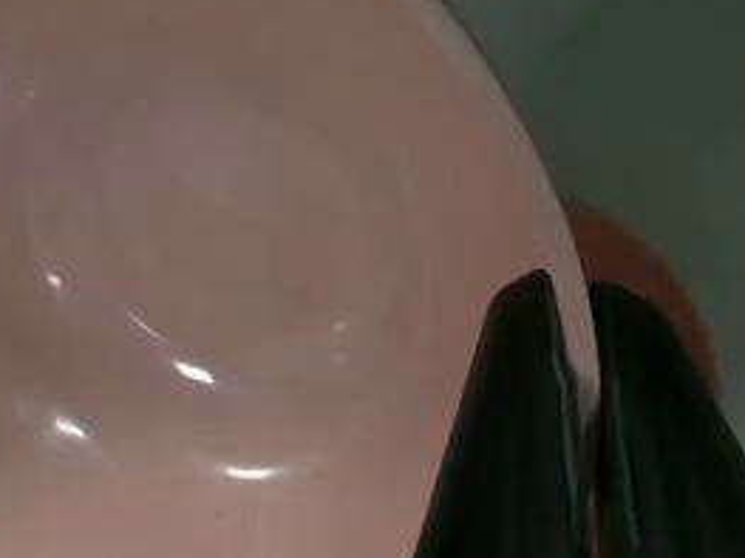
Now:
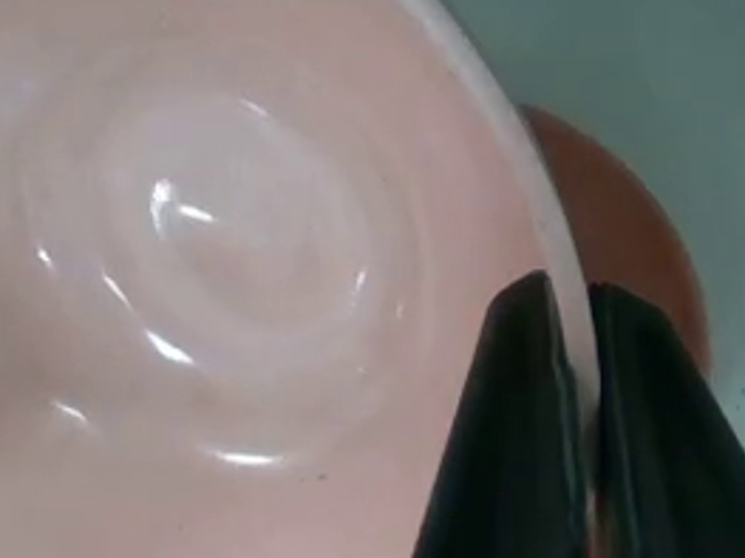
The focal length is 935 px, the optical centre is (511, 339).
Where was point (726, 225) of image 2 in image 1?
[743, 315]
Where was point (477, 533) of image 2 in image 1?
on the gripper
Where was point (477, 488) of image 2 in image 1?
on the gripper
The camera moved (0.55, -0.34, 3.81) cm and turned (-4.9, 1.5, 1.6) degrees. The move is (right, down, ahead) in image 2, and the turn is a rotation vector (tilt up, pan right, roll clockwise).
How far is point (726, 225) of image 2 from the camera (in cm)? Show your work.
Same point in image 1: (743, 315)
Lens distortion: small
With the camera's turn undone = (743, 315) rotated by (4.9, -1.5, -1.6) degrees = (717, 229)
Parallax in x = 717 - 726 = -9 px, too small to triangulate
Estimated depth ≈ 28.0 cm
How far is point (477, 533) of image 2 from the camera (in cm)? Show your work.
Same point in image 1: it moves with the camera, so can't triangulate
Estimated depth ≈ 8.7 cm
